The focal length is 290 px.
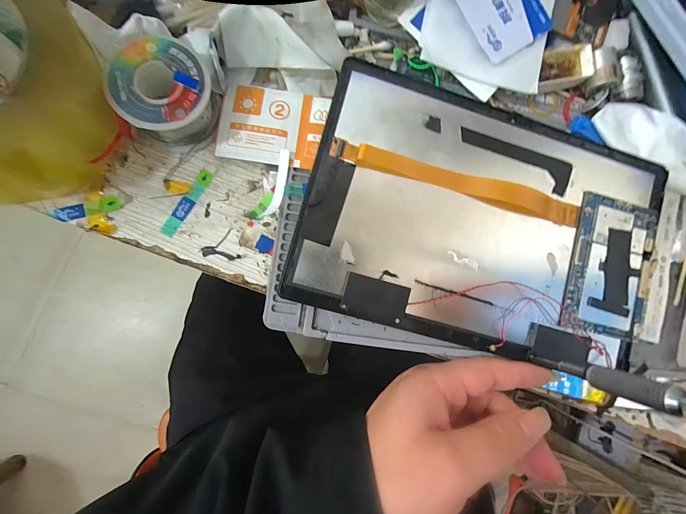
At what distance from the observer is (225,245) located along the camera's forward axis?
0.185 metres

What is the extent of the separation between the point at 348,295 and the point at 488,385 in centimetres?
10.1

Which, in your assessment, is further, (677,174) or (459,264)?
(677,174)

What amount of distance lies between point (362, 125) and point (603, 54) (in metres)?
0.188

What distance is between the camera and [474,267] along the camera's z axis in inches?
7.38

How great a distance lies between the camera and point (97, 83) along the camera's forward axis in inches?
6.16

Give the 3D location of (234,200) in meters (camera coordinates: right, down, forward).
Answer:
(-0.071, -0.037, 0.189)

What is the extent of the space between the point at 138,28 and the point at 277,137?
0.090 meters

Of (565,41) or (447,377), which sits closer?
(447,377)

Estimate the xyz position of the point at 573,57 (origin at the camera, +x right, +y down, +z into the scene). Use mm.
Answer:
(166, -145, 208)

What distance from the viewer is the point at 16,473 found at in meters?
0.727

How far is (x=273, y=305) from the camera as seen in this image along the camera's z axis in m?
0.184

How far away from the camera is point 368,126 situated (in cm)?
18.3

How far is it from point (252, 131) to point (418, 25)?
13.4cm

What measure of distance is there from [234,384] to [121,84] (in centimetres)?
37.0

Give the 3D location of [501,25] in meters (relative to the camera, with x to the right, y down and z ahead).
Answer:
(0.107, -0.156, 0.194)

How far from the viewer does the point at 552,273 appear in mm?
193

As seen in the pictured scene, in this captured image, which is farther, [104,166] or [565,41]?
[565,41]

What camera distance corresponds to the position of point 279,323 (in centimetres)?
18.5

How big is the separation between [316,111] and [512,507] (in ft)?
2.888

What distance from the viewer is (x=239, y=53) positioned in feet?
0.591
